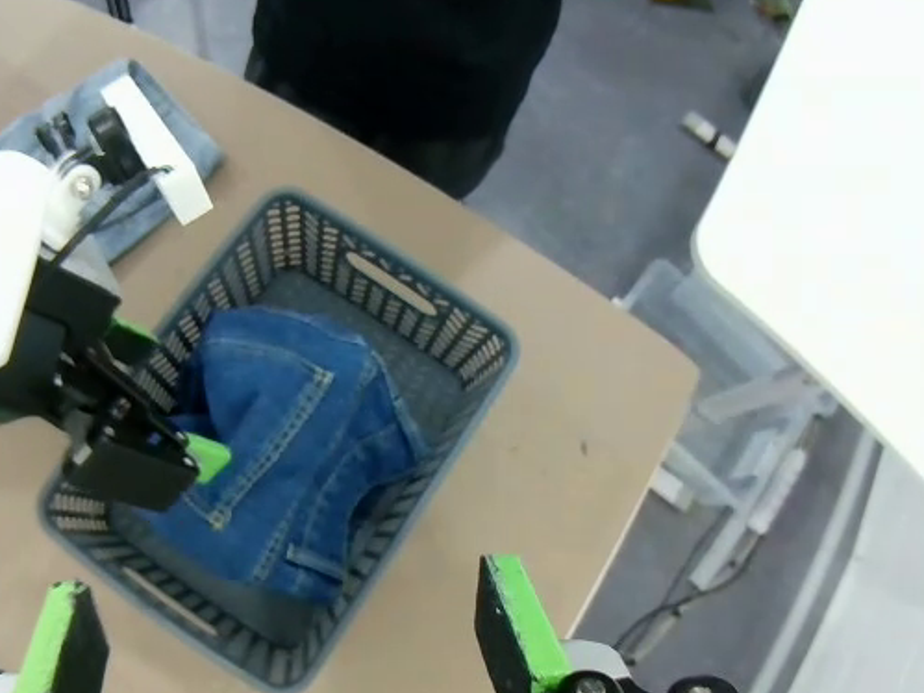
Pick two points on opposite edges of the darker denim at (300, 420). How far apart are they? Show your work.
True size ~ 19.0 cm
Edge pixels: (222, 576), (344, 333)
Apparent size = sqrt((344 - 222)**2 + (576 - 333)**2) = 272 px
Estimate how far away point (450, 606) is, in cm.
55.2
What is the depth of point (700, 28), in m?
1.884
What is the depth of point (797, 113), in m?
0.746
